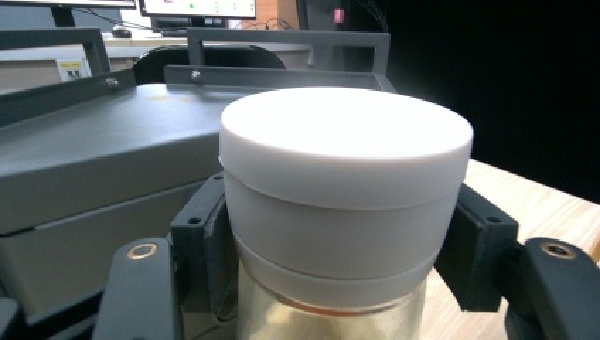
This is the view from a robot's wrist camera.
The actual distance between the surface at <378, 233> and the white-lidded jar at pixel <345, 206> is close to 1.0cm.
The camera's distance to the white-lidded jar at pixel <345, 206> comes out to 5.9cm.
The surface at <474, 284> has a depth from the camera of 7.6cm.
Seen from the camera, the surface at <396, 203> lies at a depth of 6.0cm.
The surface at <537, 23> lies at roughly 98.1cm from the camera.
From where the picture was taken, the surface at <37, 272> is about 12.6cm away.
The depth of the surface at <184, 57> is 77.4cm.
